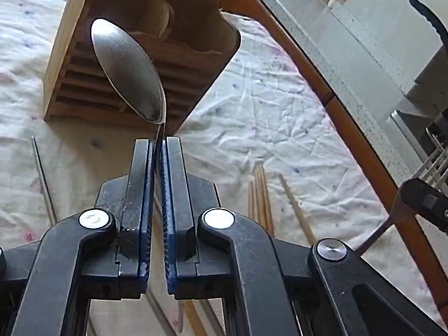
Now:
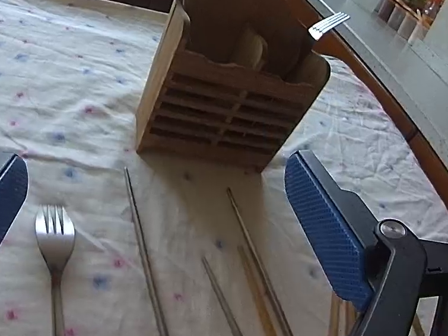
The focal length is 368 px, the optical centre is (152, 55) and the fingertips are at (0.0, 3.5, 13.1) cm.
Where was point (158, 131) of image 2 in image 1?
[65, 99]
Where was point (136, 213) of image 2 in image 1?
[45, 184]
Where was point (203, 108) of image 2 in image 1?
[109, 76]
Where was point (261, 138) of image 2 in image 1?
[169, 104]
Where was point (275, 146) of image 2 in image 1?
[184, 112]
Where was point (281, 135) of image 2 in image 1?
[190, 102]
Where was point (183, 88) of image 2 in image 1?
[87, 56]
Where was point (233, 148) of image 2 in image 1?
[142, 115]
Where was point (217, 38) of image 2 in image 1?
[122, 5]
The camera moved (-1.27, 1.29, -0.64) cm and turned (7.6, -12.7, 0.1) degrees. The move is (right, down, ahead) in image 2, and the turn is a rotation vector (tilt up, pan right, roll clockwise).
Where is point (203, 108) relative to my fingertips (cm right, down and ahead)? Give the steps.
In image 1: (109, 76)
Lens distortion: too large to triangulate
Estimated depth: about 31.5 cm
Right of the camera: about 4.5 cm
Down from the camera: about 4.7 cm
From the fingertips = (right, down, depth) - fingertips = (4.5, 4.7, 31.5) - (0.0, 3.5, 13.1) = (4.5, 1.2, 18.4) cm
Between the fingers? no
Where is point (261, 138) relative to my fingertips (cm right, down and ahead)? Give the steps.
In image 1: (169, 104)
Lens distortion: too large to triangulate
Estimated depth: about 33.9 cm
Right of the camera: about 10.6 cm
Down from the camera: about 8.0 cm
From the fingertips = (right, down, depth) - fingertips = (10.6, 8.0, 33.9) - (0.0, 3.5, 13.1) = (10.6, 4.5, 20.8) cm
Between the fingers? no
